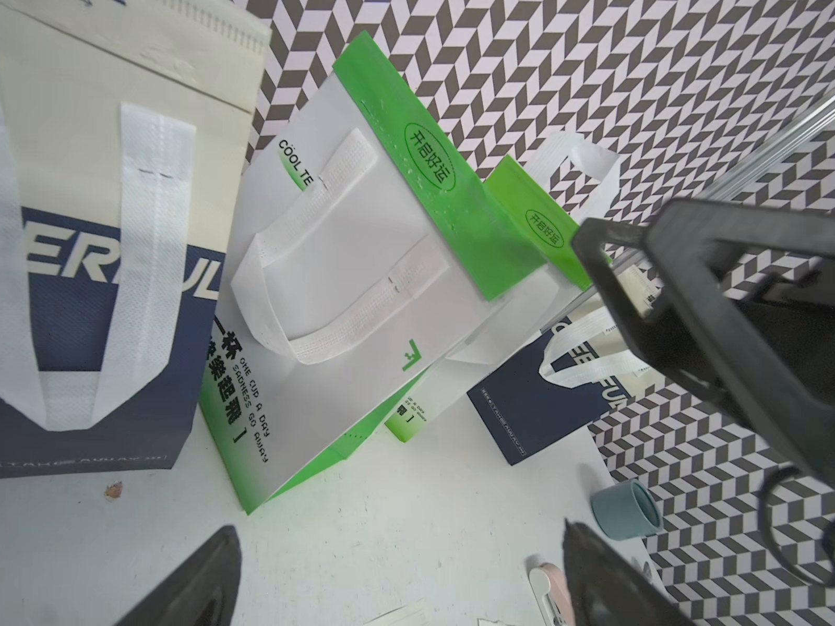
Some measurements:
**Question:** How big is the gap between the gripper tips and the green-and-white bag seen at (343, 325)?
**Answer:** 15.5 cm

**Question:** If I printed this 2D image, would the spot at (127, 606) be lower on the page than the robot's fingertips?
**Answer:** yes

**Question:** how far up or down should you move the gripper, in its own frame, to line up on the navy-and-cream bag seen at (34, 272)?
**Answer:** 4.7 cm up

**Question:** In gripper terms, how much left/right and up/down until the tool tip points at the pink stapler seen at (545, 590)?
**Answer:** 18.5 cm right / 34.7 cm down

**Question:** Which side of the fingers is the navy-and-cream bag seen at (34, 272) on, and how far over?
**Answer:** 13.7 cm left

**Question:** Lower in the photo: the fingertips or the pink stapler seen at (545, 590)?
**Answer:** the pink stapler seen at (545, 590)

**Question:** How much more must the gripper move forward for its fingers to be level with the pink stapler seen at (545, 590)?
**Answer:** 17.8 cm

